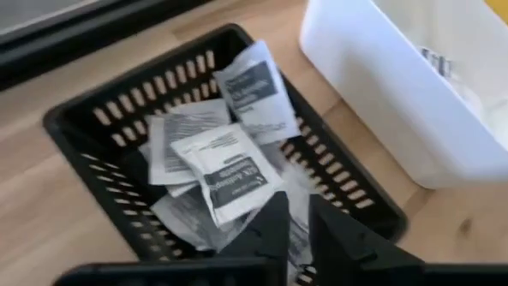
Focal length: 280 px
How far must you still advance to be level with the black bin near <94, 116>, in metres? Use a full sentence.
For the fingertips to be even with the black bin near <94, 116>, the arm must advance 0.040 m.
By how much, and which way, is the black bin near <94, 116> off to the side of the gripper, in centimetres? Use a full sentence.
Lining my fingers up with the black bin near <94, 116> takes a sideways move of 10.2 cm to the left.
